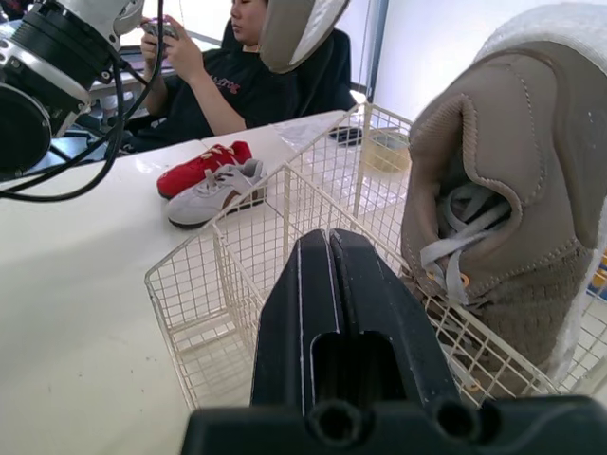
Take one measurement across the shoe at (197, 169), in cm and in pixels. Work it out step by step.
Actual size: about 16.4 cm
Edge pixels: (158, 189), (248, 145)
Apparent size = sqrt((248 - 158)^2 + (189 - 145)^2) = 100 px
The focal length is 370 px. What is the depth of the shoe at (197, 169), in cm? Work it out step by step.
Depth = focal length * actual size / apparent size = 370 * 16.4 / 100 = 60.7 cm
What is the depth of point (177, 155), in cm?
70.7
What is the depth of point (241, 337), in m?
0.390
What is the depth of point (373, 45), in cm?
105.4
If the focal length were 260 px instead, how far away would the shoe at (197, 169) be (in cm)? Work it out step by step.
Depth = focal length * actual size / apparent size = 260 * 16.4 / 100 = 42.6 cm
